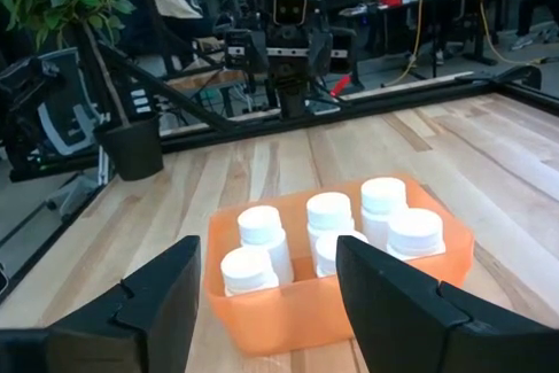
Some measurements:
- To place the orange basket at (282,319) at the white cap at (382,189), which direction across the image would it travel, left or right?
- Right
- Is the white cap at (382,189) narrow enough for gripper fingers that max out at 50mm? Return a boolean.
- True
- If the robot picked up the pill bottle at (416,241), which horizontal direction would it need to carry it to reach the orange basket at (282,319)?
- Left
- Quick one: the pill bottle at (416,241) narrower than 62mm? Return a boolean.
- True
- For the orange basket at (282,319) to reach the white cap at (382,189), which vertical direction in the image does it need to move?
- Up
